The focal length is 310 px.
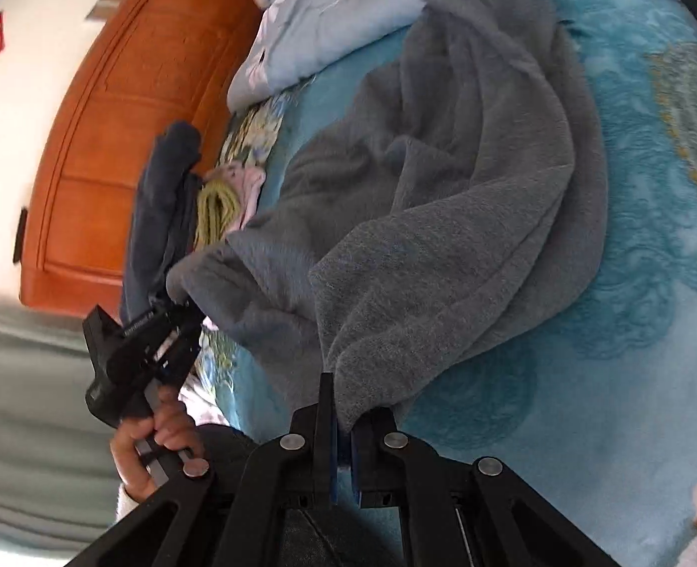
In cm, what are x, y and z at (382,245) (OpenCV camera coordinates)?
(1.3, -1.5, 12.1)

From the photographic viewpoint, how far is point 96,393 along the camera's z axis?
0.626 ft

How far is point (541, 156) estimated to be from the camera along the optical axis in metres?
0.130

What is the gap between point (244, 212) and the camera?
51.2cm

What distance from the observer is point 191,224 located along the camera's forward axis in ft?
1.544

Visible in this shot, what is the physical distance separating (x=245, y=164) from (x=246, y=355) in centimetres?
42.5

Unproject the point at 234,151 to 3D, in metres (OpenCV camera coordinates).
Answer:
(-0.291, -0.344, 0.701)

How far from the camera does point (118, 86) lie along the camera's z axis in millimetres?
594

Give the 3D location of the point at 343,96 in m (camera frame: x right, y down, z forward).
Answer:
(-0.004, -0.257, 0.364)

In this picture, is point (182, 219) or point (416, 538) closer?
point (416, 538)

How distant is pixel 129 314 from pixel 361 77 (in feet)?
1.718

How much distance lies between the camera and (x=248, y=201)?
1.678ft

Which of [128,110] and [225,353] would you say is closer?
[225,353]

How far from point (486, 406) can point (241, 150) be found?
28.64 inches

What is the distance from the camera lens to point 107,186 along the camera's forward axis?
0.663 metres

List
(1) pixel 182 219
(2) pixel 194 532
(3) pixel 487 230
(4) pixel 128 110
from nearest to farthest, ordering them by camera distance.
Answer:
1. (2) pixel 194 532
2. (3) pixel 487 230
3. (1) pixel 182 219
4. (4) pixel 128 110

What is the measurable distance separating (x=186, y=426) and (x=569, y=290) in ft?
0.985

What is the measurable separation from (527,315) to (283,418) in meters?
0.308

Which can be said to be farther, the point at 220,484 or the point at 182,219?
the point at 182,219

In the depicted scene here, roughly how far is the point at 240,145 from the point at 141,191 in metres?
0.338

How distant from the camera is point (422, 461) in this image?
0.066 meters

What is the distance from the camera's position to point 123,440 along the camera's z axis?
0.191 m

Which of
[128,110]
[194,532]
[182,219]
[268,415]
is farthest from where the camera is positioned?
[128,110]
